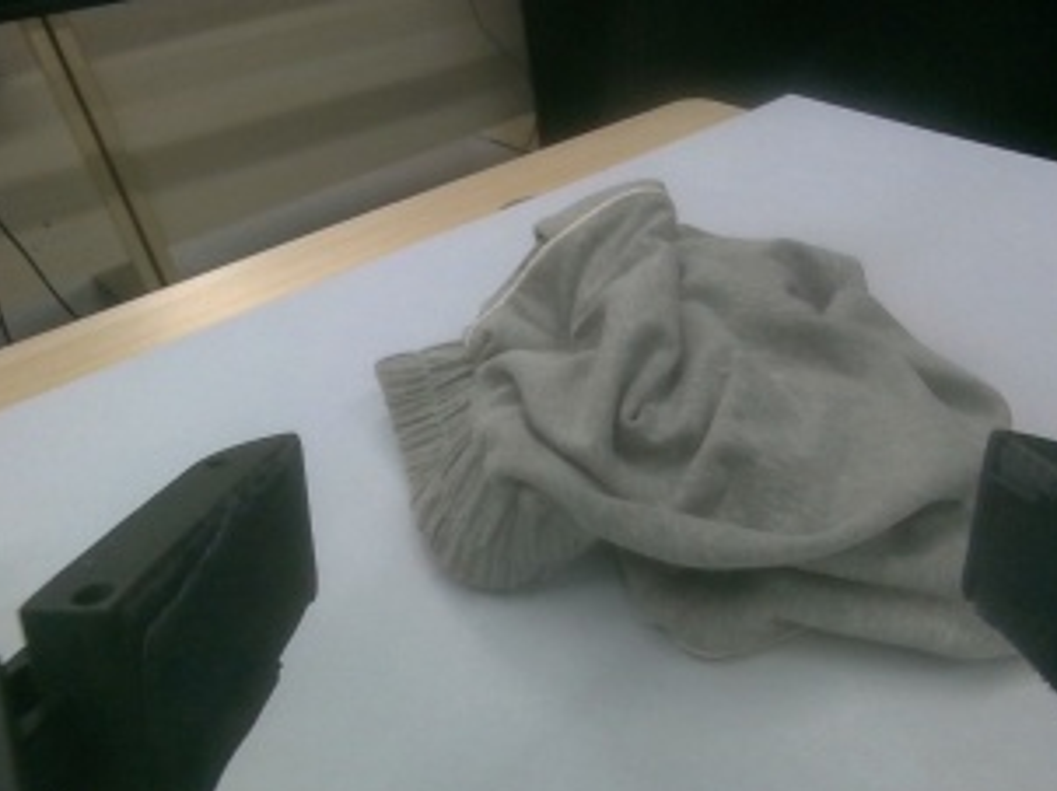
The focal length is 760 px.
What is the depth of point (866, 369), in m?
0.238
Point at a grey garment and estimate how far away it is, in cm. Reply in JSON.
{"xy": [694, 411], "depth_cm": 21.9}
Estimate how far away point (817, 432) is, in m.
0.218
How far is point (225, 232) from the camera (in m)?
1.458
